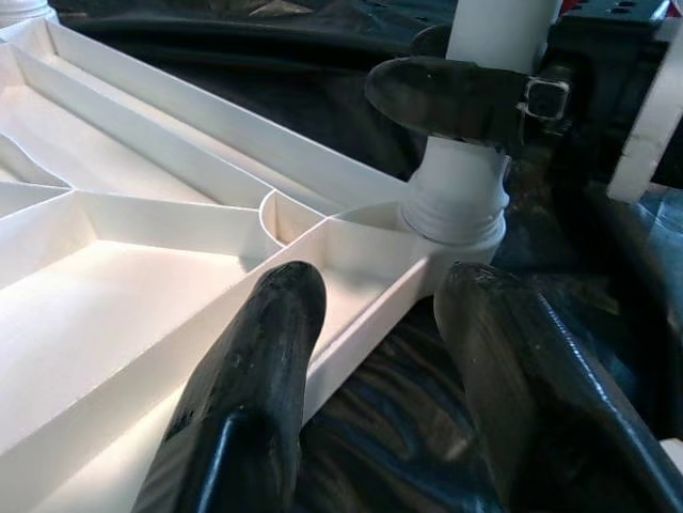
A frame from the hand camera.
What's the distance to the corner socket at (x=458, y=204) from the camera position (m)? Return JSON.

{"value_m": 0.181}

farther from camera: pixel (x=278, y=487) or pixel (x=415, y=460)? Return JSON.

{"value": "pixel (x=415, y=460)"}

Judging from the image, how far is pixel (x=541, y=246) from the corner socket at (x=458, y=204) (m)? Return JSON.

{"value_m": 0.085}

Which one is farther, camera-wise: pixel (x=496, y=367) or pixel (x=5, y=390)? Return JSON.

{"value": "pixel (x=5, y=390)"}

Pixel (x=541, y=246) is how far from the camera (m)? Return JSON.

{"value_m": 0.239}

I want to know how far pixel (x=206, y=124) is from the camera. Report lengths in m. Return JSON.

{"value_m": 0.289}

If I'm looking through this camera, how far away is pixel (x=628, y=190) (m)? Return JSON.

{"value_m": 0.137}

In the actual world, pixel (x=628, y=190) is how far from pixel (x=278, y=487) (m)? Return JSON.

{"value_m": 0.136}

